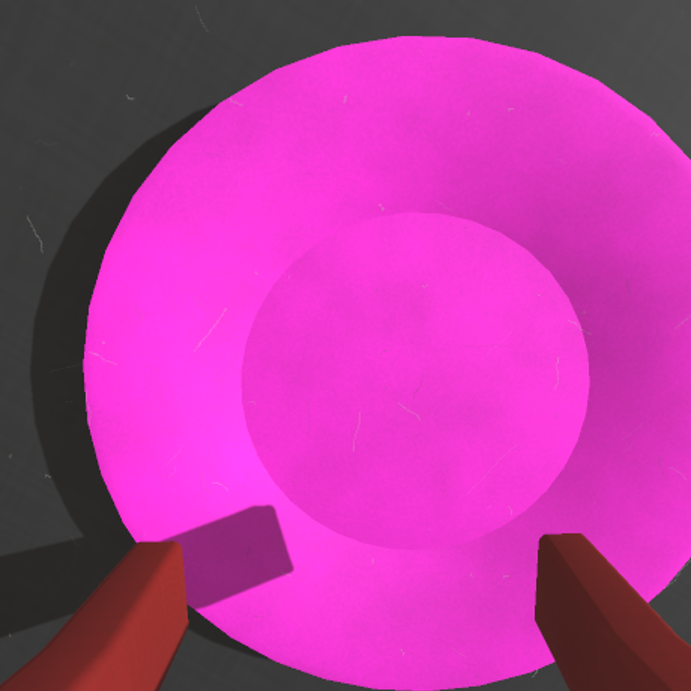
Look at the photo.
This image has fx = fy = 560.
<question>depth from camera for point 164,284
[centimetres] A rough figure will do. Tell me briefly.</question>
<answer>About 14 cm from the camera.</answer>
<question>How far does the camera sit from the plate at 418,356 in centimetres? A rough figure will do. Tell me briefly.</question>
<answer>15 cm from the camera.</answer>
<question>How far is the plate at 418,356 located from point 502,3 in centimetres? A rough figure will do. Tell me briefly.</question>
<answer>Approximately 9 cm.</answer>
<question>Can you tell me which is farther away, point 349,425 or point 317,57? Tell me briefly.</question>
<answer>The farther one is point 349,425.</answer>
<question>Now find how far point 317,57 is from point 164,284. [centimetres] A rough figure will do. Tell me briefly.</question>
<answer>7 cm or so.</answer>
